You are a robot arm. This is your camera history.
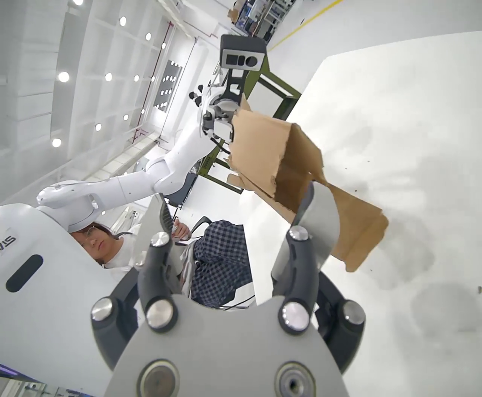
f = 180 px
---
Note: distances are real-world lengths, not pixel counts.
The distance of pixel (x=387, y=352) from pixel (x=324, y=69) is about 66 cm.
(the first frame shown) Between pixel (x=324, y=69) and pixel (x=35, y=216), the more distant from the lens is pixel (x=324, y=69).
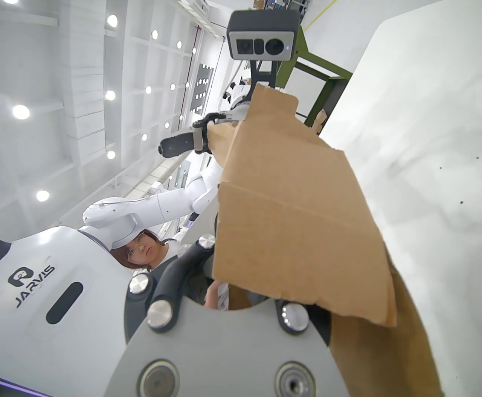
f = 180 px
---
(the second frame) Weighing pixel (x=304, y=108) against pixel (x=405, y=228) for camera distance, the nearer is pixel (x=405, y=228).
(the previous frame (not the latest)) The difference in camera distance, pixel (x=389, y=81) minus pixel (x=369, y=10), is -97 cm.
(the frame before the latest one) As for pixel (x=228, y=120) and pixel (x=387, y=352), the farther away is pixel (x=228, y=120).
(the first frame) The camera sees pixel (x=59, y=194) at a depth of 45 cm.
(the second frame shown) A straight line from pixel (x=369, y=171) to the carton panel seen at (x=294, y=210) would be 34 cm long.
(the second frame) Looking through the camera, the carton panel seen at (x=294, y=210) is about 7 cm away.
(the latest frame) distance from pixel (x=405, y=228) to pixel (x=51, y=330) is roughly 54 cm
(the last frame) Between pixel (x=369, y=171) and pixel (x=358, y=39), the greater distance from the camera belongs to pixel (x=358, y=39).
